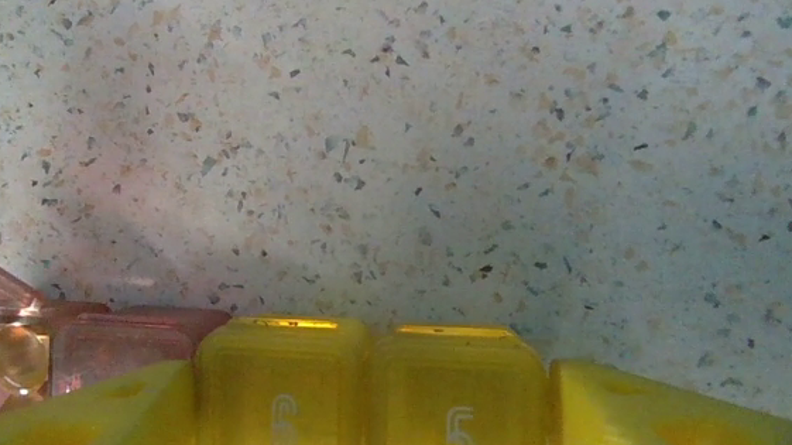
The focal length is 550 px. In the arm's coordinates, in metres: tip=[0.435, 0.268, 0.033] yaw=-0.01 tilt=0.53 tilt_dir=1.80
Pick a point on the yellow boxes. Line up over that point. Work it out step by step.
Yellow boxes: pixel (367, 411)
Where the gripper would land: (370, 389)
Gap right in the picture ≈ 0.000 m
Gap up in the picture ≈ -0.002 m
Picture right, in the arm's axes = (cos(yaw), sin(yaw)) = (cos(-0.01), sin(-0.01)) = (1.000, -0.010)
Picture up, in the arm's axes = (-sin(yaw), cos(yaw)) = (0.010, 1.000)
Move = gap right · picture right + gap up · picture up = 0.000 · (1.000, -0.010) + (-0.002) · (0.010, 1.000) = (0.000, -0.002) m
Goal = tip + move = (0.435, 0.268) + (0.000, -0.002) = (0.435, 0.266) m
Length of the move = √(0.000² + (-0.002)²) = 0.002 m
Lined up already (within 0.02 m)? 0.002 < 0.02, so yes
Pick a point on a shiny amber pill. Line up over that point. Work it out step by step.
Shiny amber pill: pixel (16, 356)
Where the gripper would land: (370, 389)
Gap right in the picture ≈ -0.067 m
Gap up in the picture ≈ 0.004 m
Picture right, in the arm's axes = (cos(yaw), sin(yaw)) = (cos(-0.01), sin(-0.01)) = (1.000, -0.010)
Picture up, in the arm's axes = (-sin(yaw), cos(yaw)) = (0.010, 1.000)
Move = gap right · picture right + gap up · picture up = -0.067 · (1.000, -0.010) + 0.004 · (0.010, 1.000) = (-0.067, 0.005) m
Goal = tip + move = (0.435, 0.268) + (-0.067, 0.005) = (0.368, 0.273) m
Length of the move = √((-0.067)² + 0.005²) = 0.067 m
Lined up already (within 0.02 m)? 0.067 ≥ 0.02, so no
